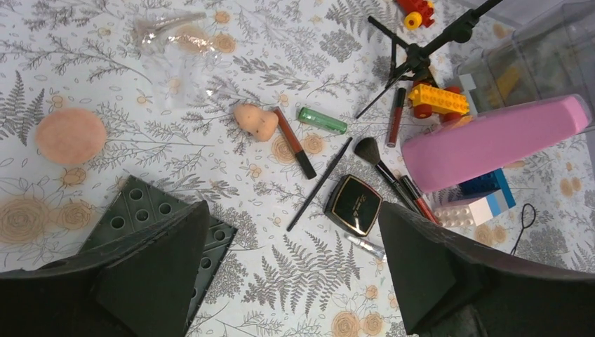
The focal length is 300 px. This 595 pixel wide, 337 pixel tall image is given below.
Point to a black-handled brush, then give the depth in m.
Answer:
[379, 163], 0.434 m

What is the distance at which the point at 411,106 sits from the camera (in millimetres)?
495

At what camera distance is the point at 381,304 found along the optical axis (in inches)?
15.77

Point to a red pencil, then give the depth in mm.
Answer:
(295, 142), 389 mm

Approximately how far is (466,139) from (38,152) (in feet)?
1.583

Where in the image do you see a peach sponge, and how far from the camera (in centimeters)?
(257, 120), 35.3 centimeters

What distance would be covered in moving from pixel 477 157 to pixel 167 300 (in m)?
0.397

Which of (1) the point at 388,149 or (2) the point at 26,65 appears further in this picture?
(1) the point at 388,149

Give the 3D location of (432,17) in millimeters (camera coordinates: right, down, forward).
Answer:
(254, -294, 569)

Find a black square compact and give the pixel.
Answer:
(353, 204)

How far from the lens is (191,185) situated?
34.2 cm

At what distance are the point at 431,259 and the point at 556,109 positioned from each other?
0.329m

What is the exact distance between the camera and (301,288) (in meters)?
0.365

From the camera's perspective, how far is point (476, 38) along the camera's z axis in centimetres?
60.7

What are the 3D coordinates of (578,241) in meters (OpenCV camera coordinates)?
(0.556, 0.138, 0.594)

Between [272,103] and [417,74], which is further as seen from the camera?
[417,74]

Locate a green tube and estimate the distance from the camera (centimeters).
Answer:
(322, 120), 40.5 centimeters

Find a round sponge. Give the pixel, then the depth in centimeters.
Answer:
(70, 135), 30.2 centimeters

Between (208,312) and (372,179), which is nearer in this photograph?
(208,312)

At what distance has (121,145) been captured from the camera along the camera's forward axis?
0.323 meters

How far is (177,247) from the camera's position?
11.0 cm

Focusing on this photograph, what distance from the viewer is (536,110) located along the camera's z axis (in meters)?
0.326

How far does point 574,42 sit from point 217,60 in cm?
47.2
